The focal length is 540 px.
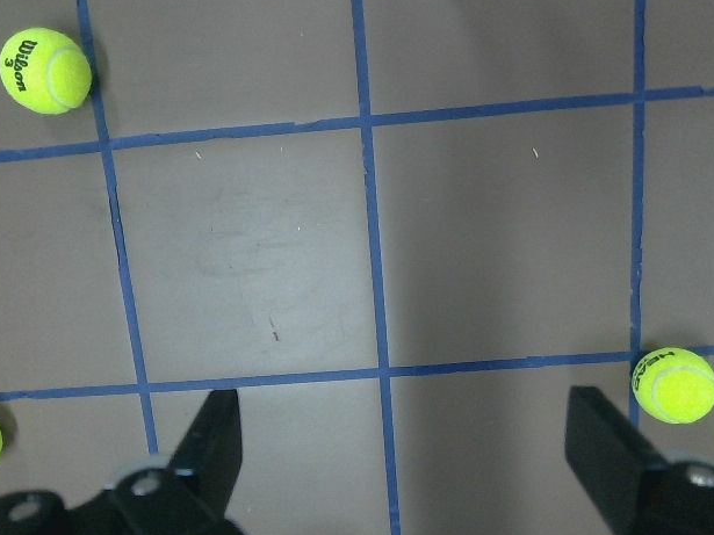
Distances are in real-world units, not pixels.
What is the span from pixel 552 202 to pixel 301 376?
0.289 metres

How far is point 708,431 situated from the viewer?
52.7cm

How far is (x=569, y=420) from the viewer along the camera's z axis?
0.144 m

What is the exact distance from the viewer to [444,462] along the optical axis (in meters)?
0.547

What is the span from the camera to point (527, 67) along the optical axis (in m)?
0.470

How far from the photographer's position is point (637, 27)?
460 mm

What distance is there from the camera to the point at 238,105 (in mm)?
487

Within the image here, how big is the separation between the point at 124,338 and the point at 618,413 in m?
0.502

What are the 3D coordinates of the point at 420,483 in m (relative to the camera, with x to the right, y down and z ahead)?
(0.065, 0.220, 0.553)

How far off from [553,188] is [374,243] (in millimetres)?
169

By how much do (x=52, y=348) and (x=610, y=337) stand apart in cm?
54.3

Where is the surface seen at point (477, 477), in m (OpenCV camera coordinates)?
(0.122, 0.213, 0.549)

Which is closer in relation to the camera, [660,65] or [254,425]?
[660,65]

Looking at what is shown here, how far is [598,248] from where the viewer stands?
499 mm

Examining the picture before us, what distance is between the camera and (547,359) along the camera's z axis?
20.54 inches

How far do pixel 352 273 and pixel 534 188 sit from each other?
0.603 feet

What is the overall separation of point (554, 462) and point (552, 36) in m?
0.404

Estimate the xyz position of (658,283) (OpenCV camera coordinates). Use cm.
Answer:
(28.2, 1.5, 50.3)

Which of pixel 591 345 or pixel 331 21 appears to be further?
pixel 591 345

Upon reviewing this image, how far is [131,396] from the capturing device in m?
0.547

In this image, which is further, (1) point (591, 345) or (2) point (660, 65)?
(1) point (591, 345)
